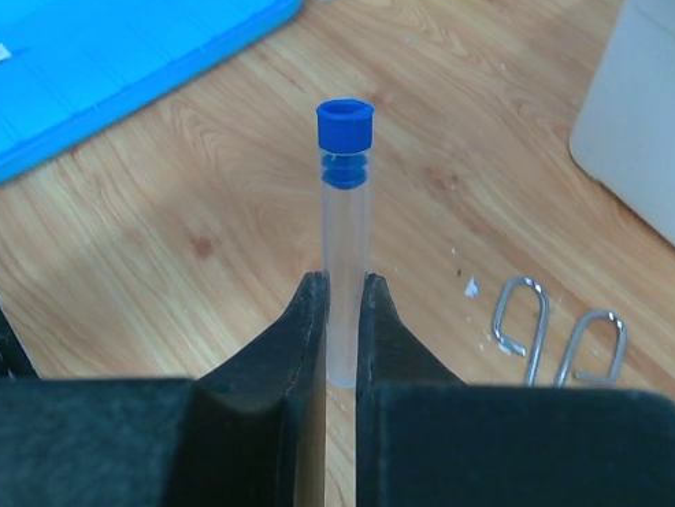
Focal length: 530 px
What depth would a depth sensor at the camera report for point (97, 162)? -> 386mm
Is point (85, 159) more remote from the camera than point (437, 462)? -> Yep
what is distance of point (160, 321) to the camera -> 327mm
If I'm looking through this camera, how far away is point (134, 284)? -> 339mm
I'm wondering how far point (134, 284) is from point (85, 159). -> 113mm
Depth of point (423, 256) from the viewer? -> 342mm
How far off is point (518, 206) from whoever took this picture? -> 359mm
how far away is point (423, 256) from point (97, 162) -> 240mm
